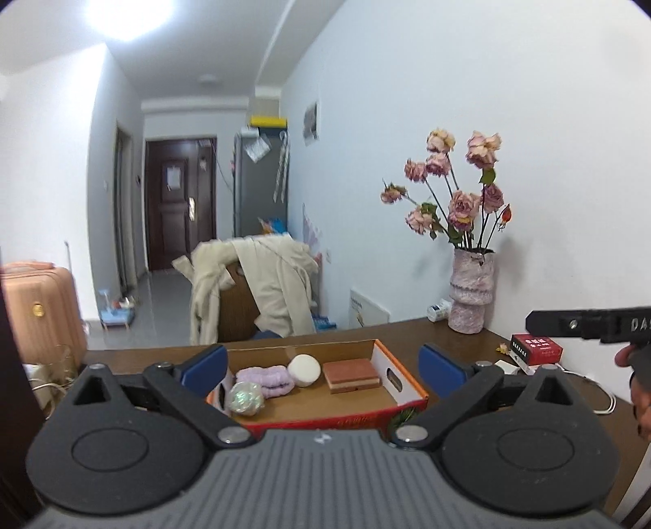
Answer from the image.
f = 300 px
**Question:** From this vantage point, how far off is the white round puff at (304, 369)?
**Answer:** 21.6in

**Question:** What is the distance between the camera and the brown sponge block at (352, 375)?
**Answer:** 21.6in

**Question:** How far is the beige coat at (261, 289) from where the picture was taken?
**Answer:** 48.2in

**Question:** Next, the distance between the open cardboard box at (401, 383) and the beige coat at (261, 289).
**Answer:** 32.9in

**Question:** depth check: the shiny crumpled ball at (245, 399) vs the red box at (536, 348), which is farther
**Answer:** the red box

